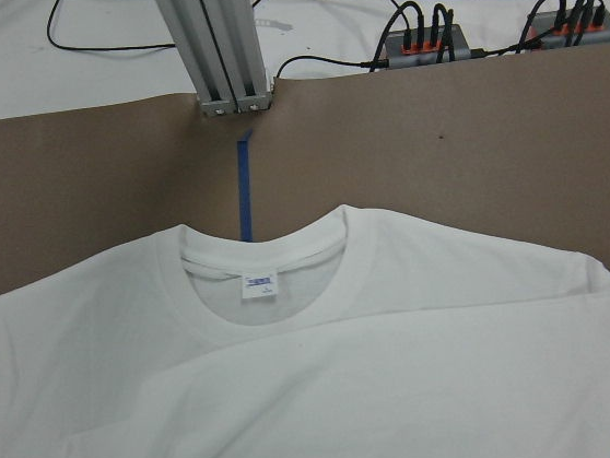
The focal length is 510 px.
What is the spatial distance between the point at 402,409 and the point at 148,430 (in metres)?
0.204

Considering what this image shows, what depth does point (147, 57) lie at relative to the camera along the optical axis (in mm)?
650

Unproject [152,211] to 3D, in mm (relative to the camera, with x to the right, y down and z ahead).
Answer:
(-140, -16, 466)

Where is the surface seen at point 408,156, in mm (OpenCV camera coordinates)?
(95, -66, 465)

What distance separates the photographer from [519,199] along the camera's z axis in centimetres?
44.4

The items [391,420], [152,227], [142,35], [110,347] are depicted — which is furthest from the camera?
[142,35]

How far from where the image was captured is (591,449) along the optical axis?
0.362 m

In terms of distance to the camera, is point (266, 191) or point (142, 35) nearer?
point (266, 191)

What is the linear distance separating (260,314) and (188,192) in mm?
133

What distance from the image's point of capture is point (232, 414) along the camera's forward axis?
0.402 metres

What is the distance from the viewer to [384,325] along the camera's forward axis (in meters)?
0.417

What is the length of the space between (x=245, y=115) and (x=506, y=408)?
34.3cm

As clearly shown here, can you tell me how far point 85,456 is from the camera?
15.76 inches

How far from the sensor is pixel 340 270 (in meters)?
0.435

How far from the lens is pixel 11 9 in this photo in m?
0.688

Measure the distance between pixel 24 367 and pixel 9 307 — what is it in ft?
0.185

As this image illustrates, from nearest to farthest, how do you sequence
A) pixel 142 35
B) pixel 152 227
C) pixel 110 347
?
pixel 110 347 → pixel 152 227 → pixel 142 35

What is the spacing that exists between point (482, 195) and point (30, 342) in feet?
1.361

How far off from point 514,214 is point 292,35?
369 millimetres

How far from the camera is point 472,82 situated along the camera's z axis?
0.485 metres

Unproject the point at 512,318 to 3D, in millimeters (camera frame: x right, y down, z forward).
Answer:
(169, 73, 411)

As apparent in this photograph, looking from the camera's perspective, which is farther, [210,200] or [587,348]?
[210,200]

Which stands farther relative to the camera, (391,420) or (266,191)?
(266,191)
